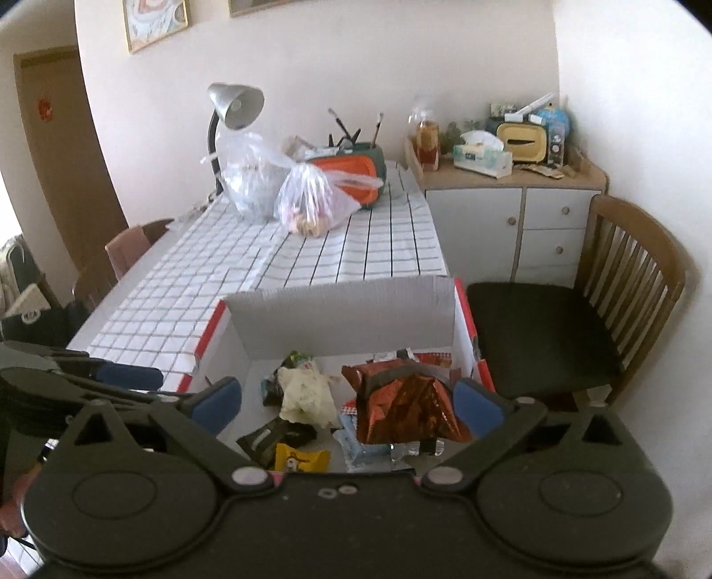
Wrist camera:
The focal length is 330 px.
What's the as-the-crow-flies distance from the yellow packet at <303, 461> to the box at <343, 319>? Answer: 17.1 cm
Find the distance between the copper foil bag at <405, 403> and the camera. Answer: 22.0 cm
From this vantage point, how far off is pixel <529, 423>? Answer: 7.1 cm
The wooden chair at <632, 276> and the copper foil bag at <405, 403>: distance? Answer: 85.8 cm
the depth at the wooden chair at <632, 276>? Answer: 65.4 cm
Find the depth of the checked tablecloth at <334, 250>. Answer: 64.7 cm
Figure out whether pixel <115, 214> or the yellow packet at <303, 461> is nearer the camera. Answer: the yellow packet at <303, 461>
